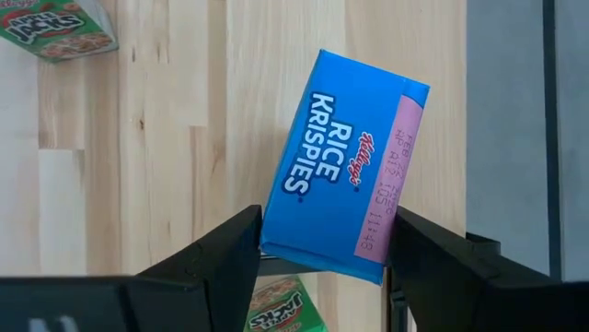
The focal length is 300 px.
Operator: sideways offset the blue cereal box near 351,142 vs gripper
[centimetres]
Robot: 0.6 centimetres right
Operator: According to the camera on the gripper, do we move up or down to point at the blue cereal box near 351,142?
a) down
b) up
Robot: b
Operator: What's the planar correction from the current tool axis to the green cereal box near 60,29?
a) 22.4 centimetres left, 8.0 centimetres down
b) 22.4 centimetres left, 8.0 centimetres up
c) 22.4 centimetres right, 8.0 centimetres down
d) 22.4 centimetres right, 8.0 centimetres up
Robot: b
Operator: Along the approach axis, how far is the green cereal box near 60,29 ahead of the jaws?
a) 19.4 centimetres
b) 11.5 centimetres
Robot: a
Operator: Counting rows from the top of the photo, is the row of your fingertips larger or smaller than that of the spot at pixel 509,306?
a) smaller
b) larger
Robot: a
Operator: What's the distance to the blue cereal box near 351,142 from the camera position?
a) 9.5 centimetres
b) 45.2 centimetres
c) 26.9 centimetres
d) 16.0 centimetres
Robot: a
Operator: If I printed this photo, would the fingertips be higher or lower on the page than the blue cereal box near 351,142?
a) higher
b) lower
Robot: b
